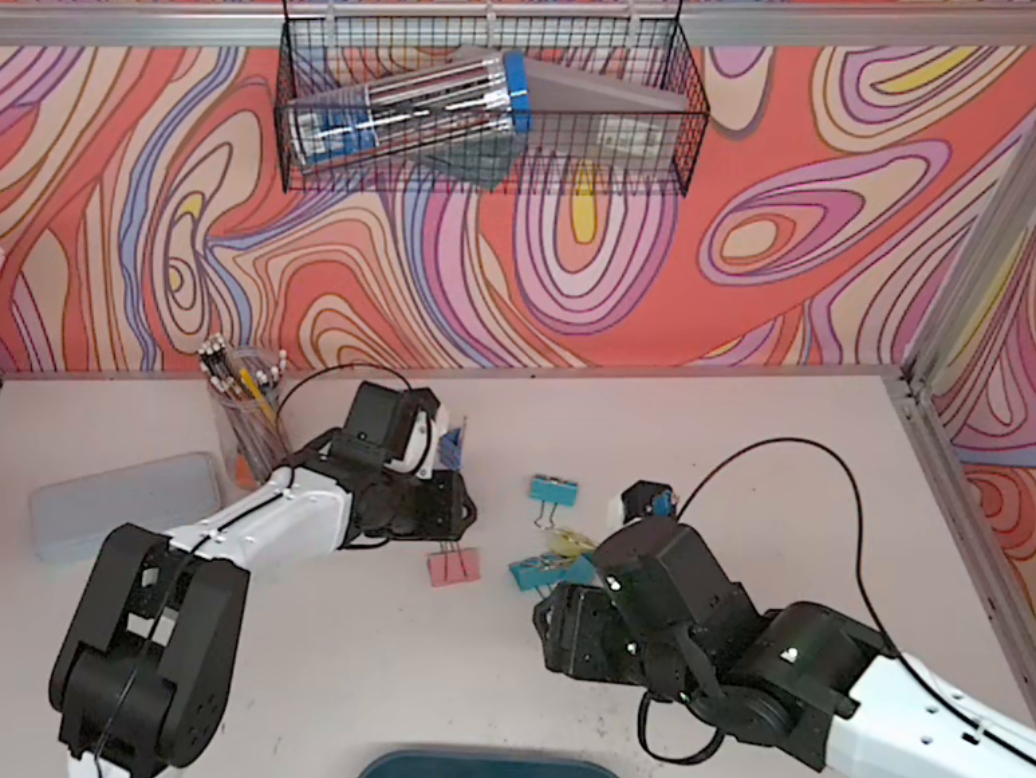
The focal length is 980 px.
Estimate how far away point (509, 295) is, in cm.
118.6
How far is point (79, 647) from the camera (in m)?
0.590
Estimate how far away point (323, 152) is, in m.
0.827
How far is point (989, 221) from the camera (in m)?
1.090
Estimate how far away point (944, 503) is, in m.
1.124
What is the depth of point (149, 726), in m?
0.575
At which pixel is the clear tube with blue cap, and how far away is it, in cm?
(483, 97), 79.7 cm
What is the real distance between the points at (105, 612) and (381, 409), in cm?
31.9
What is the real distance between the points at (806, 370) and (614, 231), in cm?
34.4
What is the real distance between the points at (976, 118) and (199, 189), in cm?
81.7
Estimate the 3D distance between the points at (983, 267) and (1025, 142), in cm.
15.3
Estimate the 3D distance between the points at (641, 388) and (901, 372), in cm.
35.1
